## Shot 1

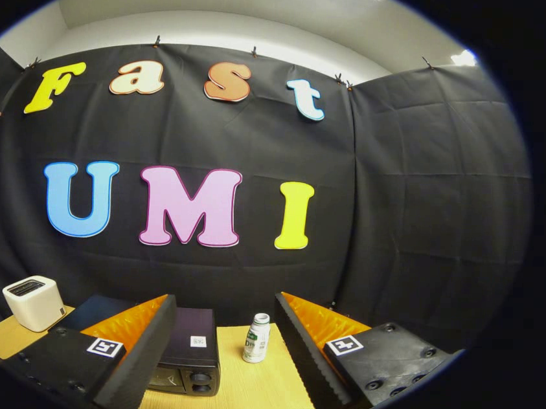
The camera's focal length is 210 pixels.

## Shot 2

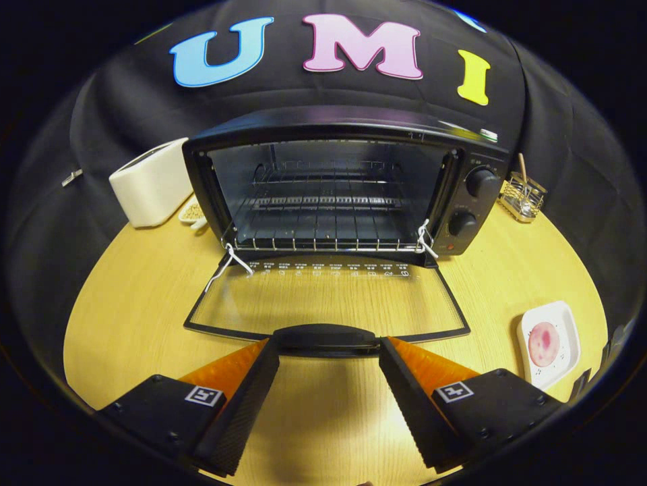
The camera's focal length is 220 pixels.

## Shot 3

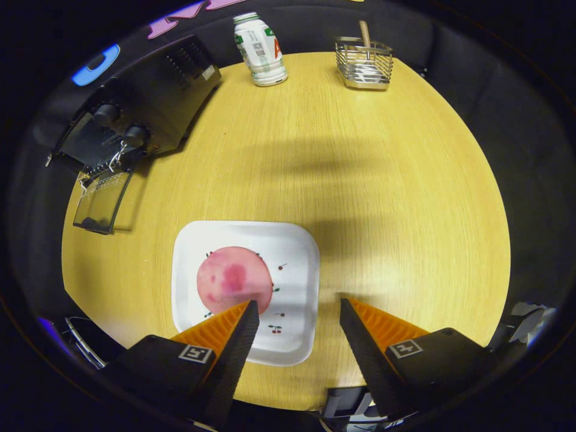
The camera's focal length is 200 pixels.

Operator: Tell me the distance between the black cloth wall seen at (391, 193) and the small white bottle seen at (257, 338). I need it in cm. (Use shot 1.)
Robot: Roughly 90.9 cm in a straight line.
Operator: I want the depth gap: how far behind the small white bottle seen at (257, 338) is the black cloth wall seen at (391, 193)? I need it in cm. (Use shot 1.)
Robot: I'd say 52.1 cm.
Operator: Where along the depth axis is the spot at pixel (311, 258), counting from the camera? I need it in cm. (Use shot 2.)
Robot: Approximately 29.9 cm.
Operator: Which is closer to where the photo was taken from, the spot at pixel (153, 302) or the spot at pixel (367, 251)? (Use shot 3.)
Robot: Pretty sure it's the spot at pixel (367, 251).
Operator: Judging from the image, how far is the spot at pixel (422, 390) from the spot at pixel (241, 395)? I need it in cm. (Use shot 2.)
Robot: Best guess: 8.1 cm.
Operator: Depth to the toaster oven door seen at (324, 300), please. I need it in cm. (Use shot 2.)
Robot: The depth is 25.1 cm.
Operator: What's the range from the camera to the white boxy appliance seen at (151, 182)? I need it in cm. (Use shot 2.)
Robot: It's 31.0 cm away.
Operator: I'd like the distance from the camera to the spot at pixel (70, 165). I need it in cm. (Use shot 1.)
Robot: It's 49.5 cm away.
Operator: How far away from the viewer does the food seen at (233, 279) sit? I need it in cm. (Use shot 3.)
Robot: Somewhere near 18.1 cm.
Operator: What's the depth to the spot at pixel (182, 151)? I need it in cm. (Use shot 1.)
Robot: 68.4 cm or so.
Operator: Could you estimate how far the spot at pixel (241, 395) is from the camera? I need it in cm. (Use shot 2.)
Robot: It's roughly 7.0 cm from the lens.
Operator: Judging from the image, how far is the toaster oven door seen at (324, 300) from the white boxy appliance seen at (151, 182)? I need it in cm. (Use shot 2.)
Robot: ~39.7 cm
